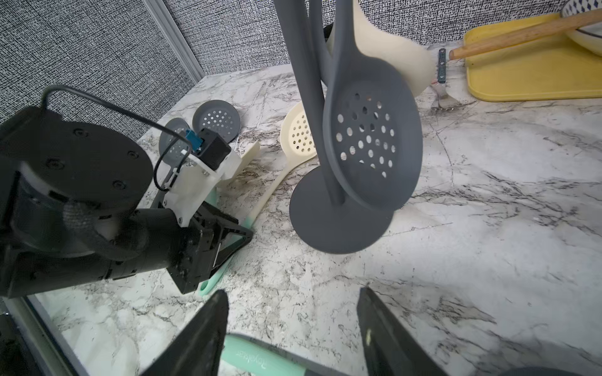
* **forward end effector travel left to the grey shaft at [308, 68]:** 5 inches
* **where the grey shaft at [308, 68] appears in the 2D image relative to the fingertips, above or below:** above
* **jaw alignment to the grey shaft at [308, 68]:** 0 inches right / 3 inches up
